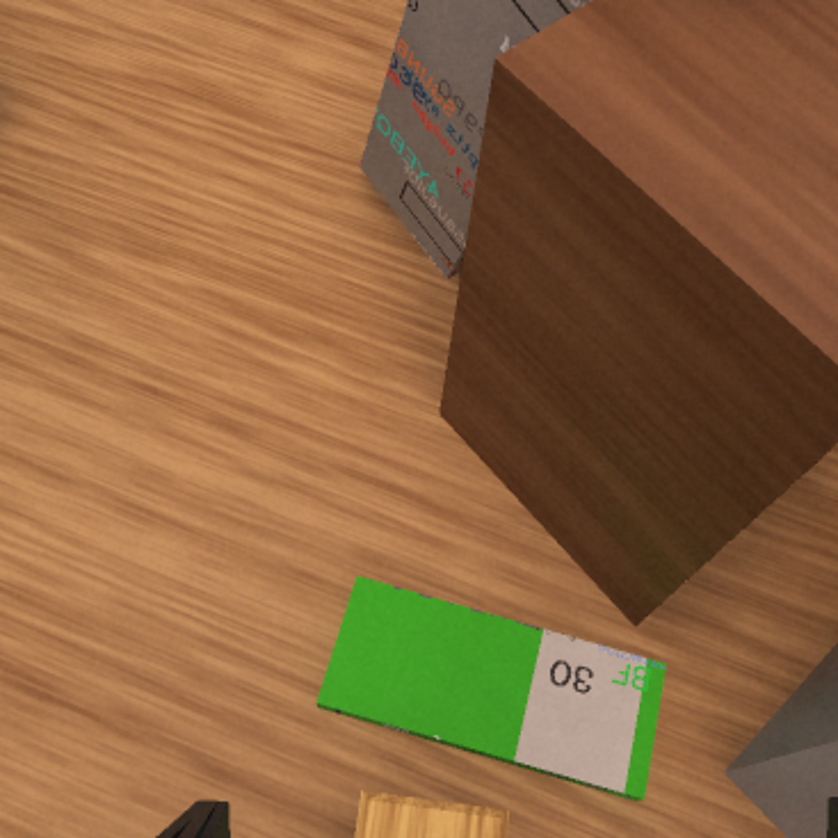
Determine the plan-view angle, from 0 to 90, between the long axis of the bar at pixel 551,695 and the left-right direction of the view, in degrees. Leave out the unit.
16

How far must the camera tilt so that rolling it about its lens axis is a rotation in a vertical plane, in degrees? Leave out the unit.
64

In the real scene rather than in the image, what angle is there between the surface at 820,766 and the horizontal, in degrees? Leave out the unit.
90

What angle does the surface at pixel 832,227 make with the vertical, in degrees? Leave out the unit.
90

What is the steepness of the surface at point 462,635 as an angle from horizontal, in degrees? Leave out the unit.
0

